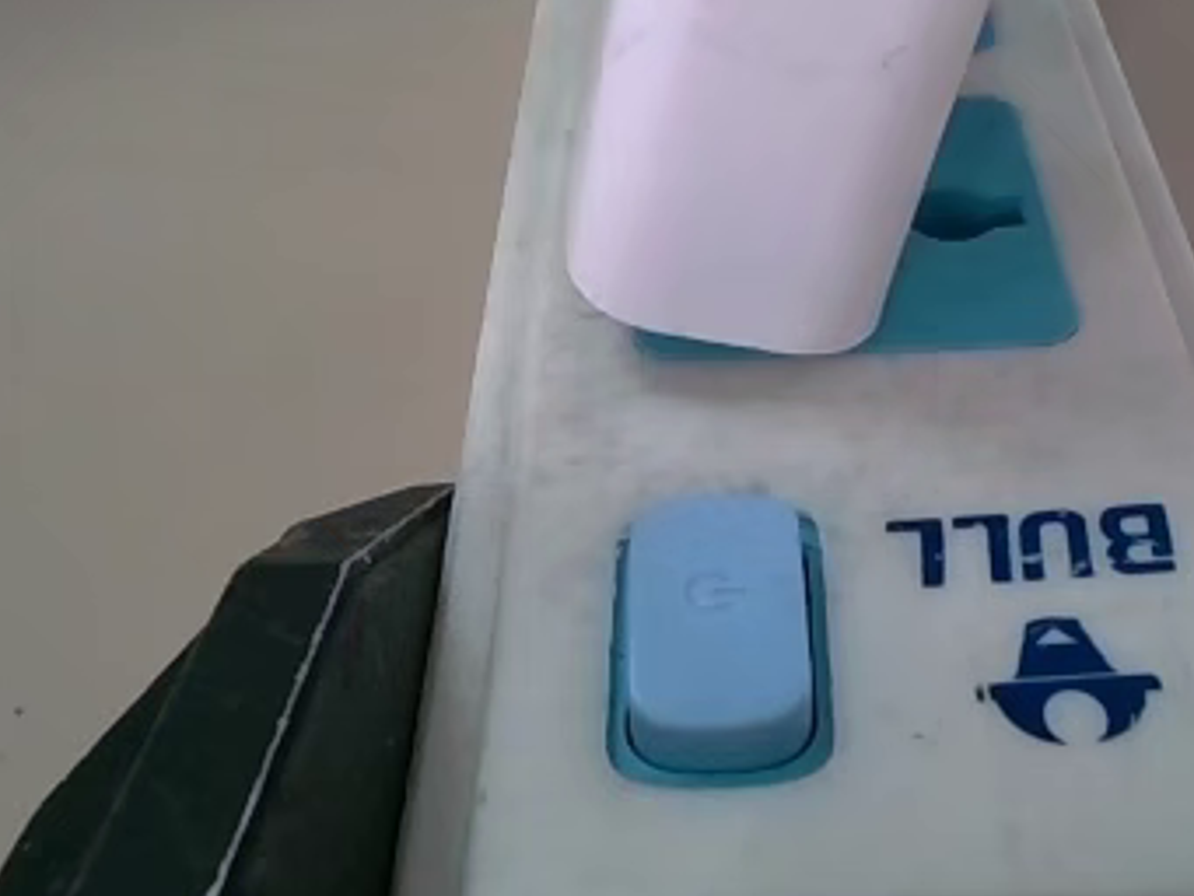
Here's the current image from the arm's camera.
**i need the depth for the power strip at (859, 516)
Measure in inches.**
about 3.5in

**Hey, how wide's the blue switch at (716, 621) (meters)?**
about 0.012m

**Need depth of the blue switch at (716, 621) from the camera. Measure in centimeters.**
about 8.0cm

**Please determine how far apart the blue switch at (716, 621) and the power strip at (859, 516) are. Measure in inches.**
about 0.5in

